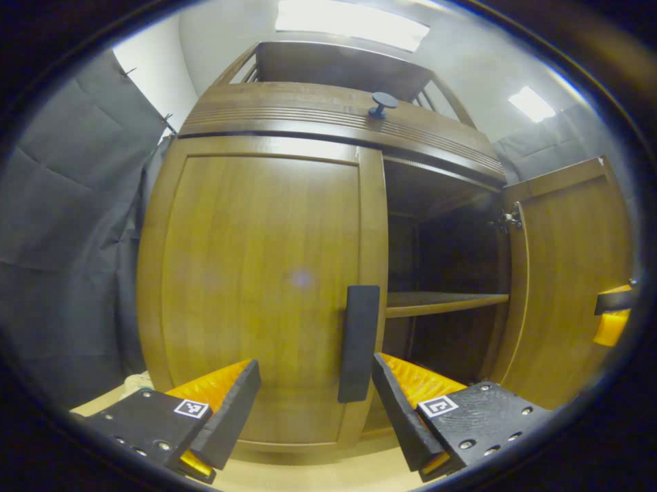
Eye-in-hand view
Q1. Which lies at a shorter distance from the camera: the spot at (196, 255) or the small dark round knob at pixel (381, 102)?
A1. Pretty sure it's the spot at (196, 255).

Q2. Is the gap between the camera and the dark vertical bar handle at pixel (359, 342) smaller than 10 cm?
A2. No.

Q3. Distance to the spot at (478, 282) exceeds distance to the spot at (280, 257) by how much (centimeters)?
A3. It's 15.2 cm deeper.

